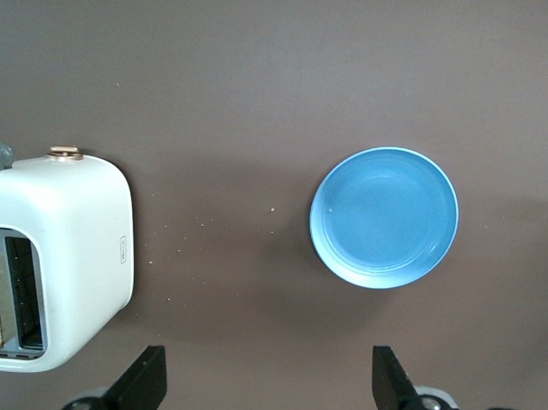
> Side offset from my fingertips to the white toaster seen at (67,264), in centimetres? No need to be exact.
left 22
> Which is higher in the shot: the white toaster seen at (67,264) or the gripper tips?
the white toaster seen at (67,264)
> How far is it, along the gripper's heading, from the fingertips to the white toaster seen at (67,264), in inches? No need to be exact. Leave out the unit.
8
